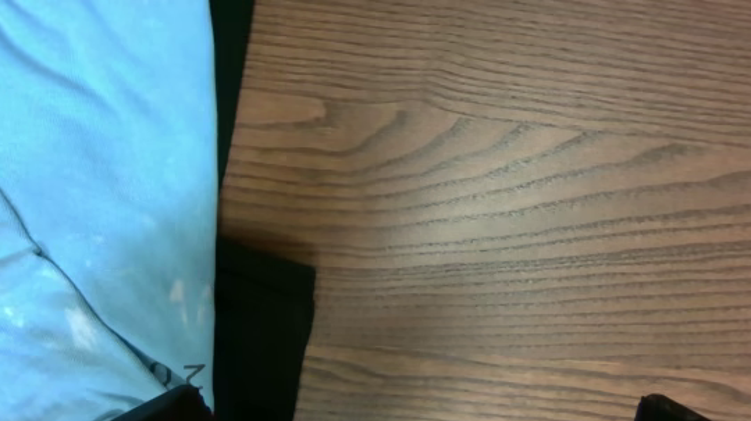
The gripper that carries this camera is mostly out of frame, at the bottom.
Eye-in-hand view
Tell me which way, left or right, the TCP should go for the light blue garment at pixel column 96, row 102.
Left
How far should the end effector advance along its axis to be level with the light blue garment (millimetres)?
Approx. 142 mm
